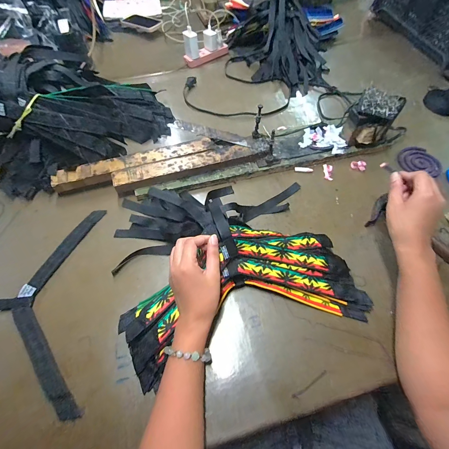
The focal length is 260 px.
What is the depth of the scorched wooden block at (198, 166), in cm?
52.6
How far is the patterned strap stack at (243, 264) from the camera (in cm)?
39.1
